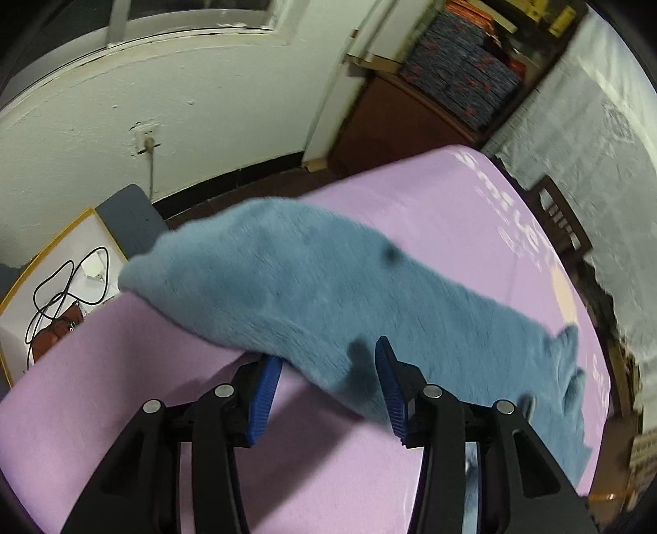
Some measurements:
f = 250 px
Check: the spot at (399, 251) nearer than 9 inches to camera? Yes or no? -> yes
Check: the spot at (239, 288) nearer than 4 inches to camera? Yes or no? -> no
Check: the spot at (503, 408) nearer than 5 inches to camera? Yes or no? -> yes
